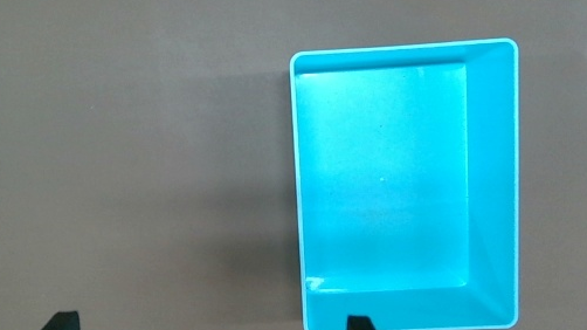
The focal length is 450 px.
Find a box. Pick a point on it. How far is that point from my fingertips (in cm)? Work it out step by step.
Where the fingertips would meet: pixel (217, 327), depth ≈ 16.4 cm
Box: pixel (496, 183), depth ≈ 52.5 cm
Forward = object depth - fingertip depth = 52.5 - 16.4 = 36.1 cm
Right of the fingertips ≈ 30.2 cm
Down from the fingertips ≈ -3.5 cm
Total distance = √(forward² + right² + down²) = √(36.1² + 30.2² + (-3.5)²) = 47.2 cm
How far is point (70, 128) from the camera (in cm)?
60.2
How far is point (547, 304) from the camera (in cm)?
60.2
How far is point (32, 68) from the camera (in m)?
0.59
